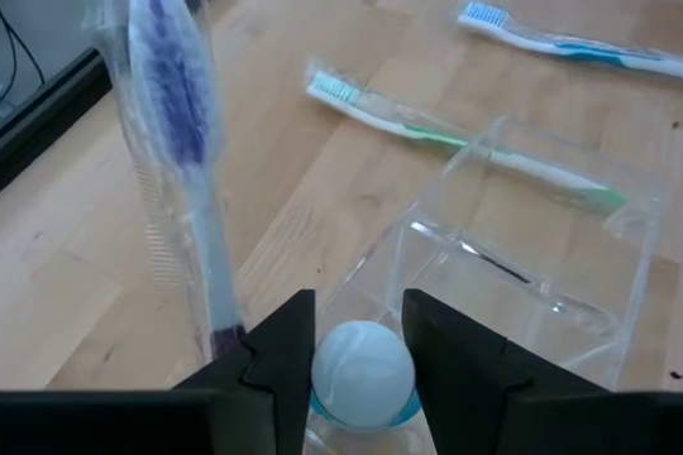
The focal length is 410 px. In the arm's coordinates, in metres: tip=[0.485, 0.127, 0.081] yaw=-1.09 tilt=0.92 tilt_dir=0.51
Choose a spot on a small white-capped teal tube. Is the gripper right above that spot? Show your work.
Small white-capped teal tube: at (366, 370)
Spot straight below the gripper: (351, 376)
Offset right in the image ~ 0.000 m
Offset up in the image ~ -0.022 m
Image right, in the arm's axes = (cos(yaw), sin(yaw)) = (cos(-1.09), sin(-1.09)) = (0.462, -0.887)
Image up, in the arm's axes = (-sin(yaw), cos(yaw)) = (0.887, 0.462)
Move = offset right * image right + offset up * image up = 0.000 * (0.462, -0.887) + (-0.022) * (0.887, 0.462) = (-0.020, -0.010) m
Goal = tip + move = (0.485, 0.127) + (-0.020, -0.010) = (0.465, 0.117) m
Length of the move = sqrt((-0.020)**2 + (-0.010)**2) = 0.022 m
Lined up (within 0.02 m)? 0.022 >= 0.02, so no
